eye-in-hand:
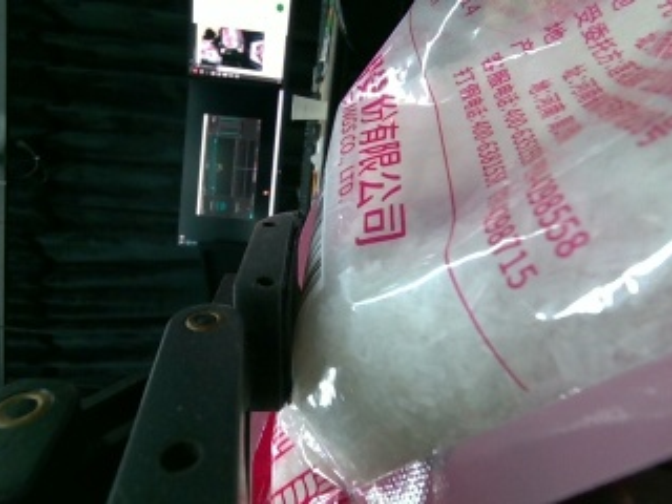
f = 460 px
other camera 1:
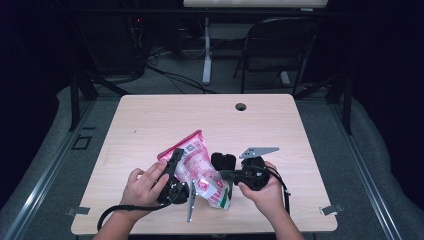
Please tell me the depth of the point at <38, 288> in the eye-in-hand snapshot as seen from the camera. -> About 191 centimeters.
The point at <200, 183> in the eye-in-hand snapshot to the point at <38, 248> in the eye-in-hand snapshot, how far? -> About 85 centimeters.
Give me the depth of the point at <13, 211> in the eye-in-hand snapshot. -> About 185 centimeters.
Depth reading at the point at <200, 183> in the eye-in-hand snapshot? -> About 160 centimeters.
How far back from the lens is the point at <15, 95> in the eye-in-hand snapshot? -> About 178 centimeters.
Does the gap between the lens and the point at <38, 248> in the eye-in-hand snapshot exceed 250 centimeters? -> No.
